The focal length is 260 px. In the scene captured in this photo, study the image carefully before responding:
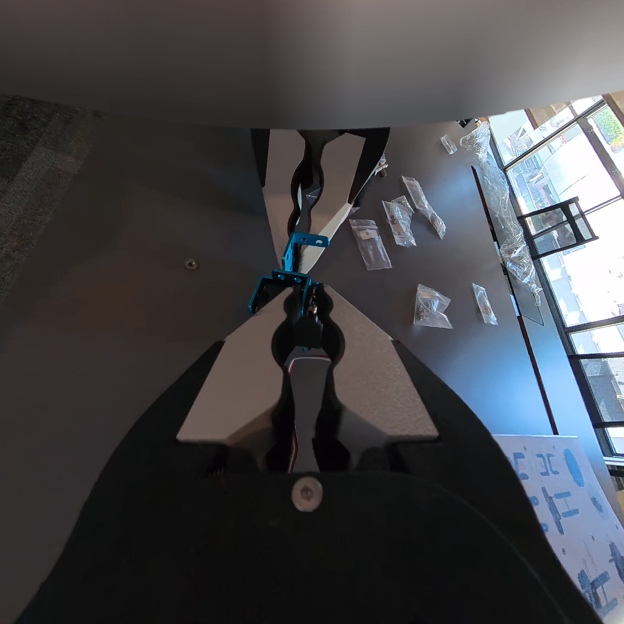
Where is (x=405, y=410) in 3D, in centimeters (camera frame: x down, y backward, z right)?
(2.6, -7.0, 2.5)

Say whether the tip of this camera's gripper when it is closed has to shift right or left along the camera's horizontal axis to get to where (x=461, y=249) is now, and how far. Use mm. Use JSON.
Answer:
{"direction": "right", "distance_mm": 243}

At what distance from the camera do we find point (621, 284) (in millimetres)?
2535

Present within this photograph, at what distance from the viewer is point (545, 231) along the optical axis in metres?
2.205

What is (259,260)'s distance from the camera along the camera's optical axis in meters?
0.209

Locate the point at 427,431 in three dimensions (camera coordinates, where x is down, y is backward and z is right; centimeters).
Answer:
(3.0, -6.5, 2.9)

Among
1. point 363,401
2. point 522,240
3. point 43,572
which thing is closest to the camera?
point 363,401

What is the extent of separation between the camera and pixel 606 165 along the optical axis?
281.9 cm

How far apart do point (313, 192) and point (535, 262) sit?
13.072ft

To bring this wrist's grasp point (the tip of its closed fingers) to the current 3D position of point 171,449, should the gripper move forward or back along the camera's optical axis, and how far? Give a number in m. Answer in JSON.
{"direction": "back", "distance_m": 0.092}

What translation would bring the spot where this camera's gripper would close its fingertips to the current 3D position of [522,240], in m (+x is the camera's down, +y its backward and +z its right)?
(-0.134, -0.384, 0.434)

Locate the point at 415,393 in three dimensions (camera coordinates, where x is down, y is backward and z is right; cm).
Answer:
(2.3, -7.5, 3.0)

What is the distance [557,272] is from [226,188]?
4001mm

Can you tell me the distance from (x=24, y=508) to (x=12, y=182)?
1.429 m

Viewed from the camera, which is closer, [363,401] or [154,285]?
[363,401]

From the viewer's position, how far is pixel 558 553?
10.69 inches

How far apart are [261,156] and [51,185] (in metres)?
1.372

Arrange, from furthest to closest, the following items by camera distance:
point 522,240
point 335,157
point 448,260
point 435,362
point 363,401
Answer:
point 522,240 > point 448,260 > point 435,362 > point 335,157 > point 363,401

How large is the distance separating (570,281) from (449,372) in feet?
12.235

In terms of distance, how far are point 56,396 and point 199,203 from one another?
5.74 inches

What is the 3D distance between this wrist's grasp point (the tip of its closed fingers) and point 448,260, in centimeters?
31.2

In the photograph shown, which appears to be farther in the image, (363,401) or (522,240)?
(522,240)

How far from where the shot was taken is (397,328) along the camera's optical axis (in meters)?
0.271

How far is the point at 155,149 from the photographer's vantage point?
19.3cm

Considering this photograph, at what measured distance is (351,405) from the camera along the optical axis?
72 millimetres

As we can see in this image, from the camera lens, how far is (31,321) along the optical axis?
12.7 centimetres
